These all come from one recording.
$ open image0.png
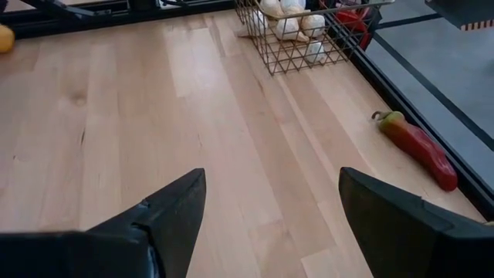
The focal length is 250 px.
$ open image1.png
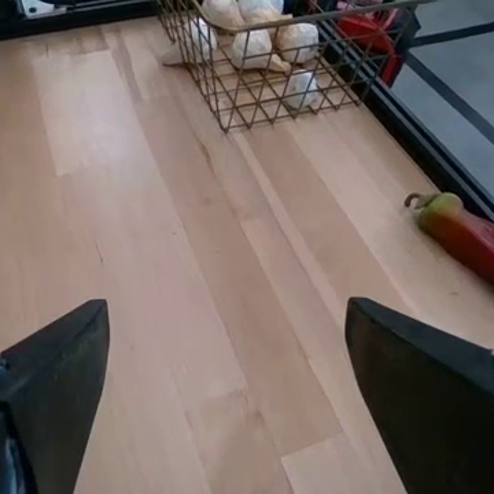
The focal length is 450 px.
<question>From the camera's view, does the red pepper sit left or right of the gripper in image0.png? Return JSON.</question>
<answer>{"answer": "right"}</answer>
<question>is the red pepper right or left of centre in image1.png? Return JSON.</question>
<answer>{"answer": "right"}</answer>
